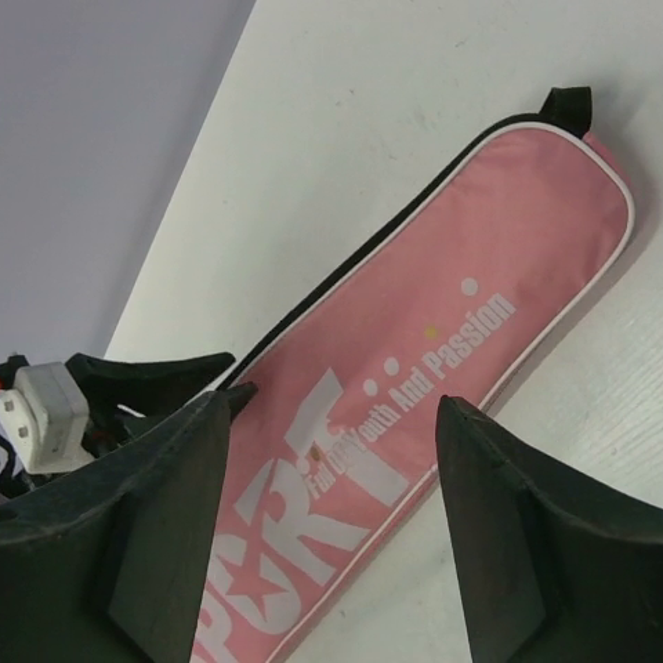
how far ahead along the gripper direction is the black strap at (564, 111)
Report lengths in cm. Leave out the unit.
22.0
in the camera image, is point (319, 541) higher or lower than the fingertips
lower
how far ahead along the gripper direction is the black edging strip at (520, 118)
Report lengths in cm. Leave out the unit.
24.3
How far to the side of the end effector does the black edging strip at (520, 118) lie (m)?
right 0.109
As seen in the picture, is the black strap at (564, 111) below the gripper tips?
no
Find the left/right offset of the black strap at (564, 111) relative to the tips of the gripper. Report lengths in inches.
right 4.9
